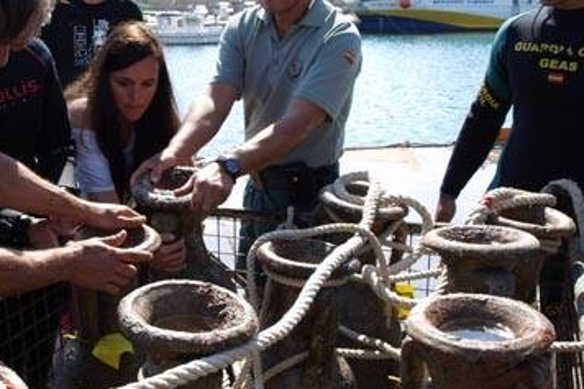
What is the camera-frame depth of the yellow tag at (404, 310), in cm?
242.6
